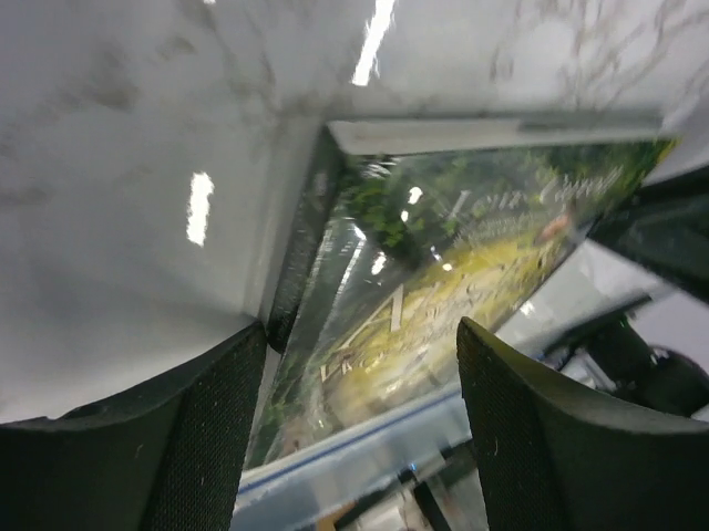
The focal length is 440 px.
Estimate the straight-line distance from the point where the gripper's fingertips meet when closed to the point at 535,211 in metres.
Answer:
0.073

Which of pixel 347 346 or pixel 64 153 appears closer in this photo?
pixel 64 153

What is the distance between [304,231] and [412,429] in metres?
0.437

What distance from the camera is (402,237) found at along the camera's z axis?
0.390ft

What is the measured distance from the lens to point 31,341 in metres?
0.104

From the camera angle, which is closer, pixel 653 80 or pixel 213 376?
pixel 213 376

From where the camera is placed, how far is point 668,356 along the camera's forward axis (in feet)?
1.661

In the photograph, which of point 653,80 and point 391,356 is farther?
point 391,356

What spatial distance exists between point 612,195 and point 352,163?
12.8 cm

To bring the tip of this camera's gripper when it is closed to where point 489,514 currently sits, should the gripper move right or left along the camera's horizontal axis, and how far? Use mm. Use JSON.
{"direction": "right", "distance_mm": 34}

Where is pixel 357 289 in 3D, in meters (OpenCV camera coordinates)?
(-0.001, 0.006, 0.130)

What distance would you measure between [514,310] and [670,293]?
2.218 feet

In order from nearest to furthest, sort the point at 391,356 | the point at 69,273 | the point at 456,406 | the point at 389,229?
the point at 69,273 < the point at 389,229 < the point at 391,356 < the point at 456,406

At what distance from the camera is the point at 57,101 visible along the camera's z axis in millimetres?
66

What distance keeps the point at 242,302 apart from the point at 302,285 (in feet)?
0.085

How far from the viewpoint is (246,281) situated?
12.6 centimetres

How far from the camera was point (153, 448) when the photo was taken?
72mm

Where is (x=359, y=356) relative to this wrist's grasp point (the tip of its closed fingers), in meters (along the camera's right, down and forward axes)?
(0.001, 0.017, 0.026)

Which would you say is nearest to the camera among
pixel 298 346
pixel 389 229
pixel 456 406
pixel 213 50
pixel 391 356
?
pixel 213 50

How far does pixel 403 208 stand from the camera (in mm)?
109

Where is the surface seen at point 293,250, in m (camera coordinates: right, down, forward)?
(-0.018, -0.005, 0.118)

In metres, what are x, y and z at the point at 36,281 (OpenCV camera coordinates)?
(-0.069, 0.003, 0.090)

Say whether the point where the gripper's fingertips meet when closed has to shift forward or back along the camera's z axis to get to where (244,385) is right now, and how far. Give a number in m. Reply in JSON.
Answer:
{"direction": "back", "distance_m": 0.026}

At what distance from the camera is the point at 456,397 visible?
463 millimetres

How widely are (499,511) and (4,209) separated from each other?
0.386 ft

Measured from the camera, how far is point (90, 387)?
131 millimetres
